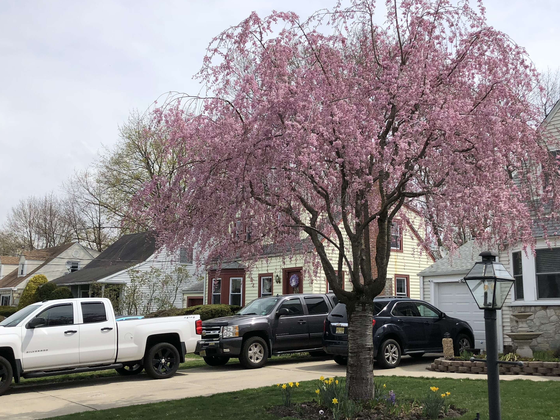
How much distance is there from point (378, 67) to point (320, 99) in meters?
1.48

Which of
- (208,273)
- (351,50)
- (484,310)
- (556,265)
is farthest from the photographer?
(208,273)

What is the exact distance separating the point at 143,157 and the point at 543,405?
1192 inches

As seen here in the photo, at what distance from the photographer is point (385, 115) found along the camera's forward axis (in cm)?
842

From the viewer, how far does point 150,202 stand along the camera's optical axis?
31.7 ft

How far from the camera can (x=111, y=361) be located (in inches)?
532

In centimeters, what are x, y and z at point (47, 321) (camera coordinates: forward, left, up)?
(1285, 485, -232)

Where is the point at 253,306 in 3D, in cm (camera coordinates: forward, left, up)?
(1710, 73, -273)

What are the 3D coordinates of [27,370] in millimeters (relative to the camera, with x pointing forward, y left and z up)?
(12481, 5107, -3236)

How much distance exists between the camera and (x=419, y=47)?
857 centimetres

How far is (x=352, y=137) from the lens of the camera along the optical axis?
7.79 meters

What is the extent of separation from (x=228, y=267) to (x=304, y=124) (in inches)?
811

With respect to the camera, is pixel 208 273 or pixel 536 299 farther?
pixel 208 273

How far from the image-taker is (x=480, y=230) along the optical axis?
325 inches

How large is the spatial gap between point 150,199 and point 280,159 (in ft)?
8.91

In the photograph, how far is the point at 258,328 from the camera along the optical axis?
15.9m

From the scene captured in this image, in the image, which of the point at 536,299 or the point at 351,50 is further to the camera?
the point at 536,299

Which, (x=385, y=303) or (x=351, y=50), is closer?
(x=351, y=50)

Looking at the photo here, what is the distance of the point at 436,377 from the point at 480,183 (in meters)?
6.13

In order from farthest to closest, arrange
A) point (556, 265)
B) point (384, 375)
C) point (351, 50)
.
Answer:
point (556, 265) > point (384, 375) > point (351, 50)

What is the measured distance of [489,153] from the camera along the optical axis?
7867 mm

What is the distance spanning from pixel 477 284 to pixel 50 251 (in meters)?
47.9

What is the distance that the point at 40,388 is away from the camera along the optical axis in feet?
43.2
